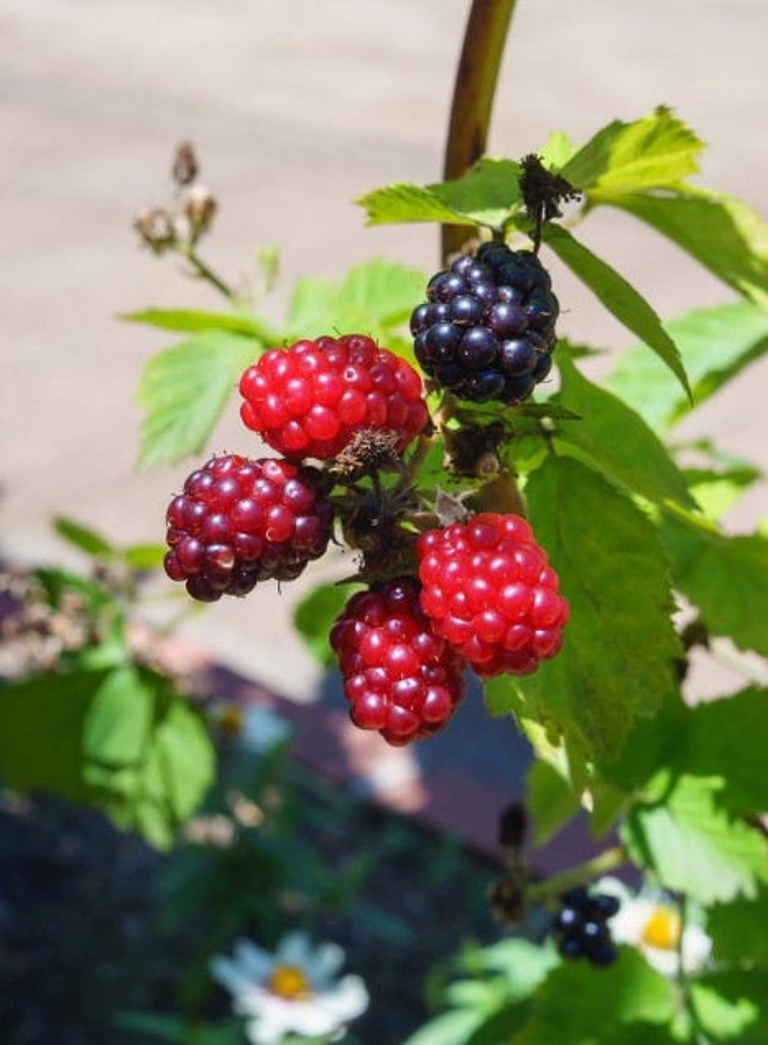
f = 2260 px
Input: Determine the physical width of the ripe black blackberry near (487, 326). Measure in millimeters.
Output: 19mm
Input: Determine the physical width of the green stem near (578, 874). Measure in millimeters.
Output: 3mm
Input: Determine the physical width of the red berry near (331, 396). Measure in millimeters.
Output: 15mm
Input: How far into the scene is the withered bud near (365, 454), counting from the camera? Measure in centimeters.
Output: 28.7cm
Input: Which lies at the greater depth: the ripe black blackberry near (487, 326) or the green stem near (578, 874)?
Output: the green stem
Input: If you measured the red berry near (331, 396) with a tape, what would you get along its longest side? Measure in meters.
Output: 0.023m
